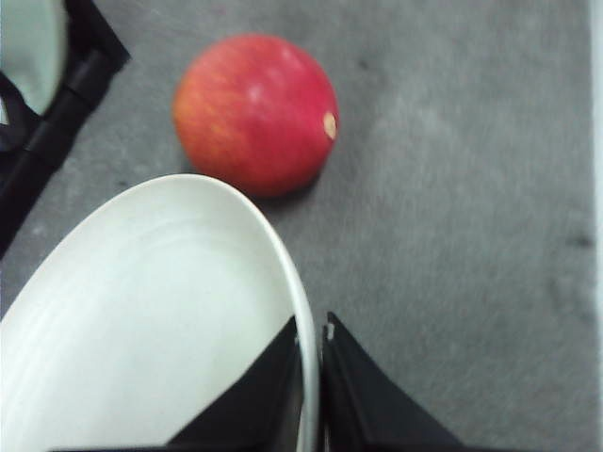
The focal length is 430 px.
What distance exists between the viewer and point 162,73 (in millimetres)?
311

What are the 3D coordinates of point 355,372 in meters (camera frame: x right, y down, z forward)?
(0.009, 0.032, 0.092)

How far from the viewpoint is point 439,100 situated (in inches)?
9.88

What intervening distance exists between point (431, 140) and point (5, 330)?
0.786ft

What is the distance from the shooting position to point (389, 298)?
7.97 inches

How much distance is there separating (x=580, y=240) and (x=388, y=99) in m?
0.129

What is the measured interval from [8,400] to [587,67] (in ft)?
1.132

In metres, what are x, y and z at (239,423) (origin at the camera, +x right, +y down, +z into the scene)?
(-0.013, 0.034, 0.075)

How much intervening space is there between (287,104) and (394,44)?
12.6 centimetres

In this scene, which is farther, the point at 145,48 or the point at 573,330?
the point at 145,48

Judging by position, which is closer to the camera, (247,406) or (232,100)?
(247,406)

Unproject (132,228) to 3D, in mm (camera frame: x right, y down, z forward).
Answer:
(-85, 1, 202)

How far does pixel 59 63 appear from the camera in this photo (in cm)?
24.7

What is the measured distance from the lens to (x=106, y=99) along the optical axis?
0.310 metres

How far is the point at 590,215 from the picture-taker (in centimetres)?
20.3

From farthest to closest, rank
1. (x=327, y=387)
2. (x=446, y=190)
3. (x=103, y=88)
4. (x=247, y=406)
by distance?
(x=103, y=88), (x=446, y=190), (x=327, y=387), (x=247, y=406)

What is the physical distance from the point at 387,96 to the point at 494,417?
18.0 centimetres

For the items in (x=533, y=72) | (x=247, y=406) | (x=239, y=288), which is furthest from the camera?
(x=533, y=72)

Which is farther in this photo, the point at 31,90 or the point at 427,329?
the point at 31,90

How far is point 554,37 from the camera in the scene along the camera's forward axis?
0.842 feet

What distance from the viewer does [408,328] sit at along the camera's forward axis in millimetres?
195

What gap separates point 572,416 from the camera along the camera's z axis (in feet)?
0.549

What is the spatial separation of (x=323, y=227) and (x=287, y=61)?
0.084m
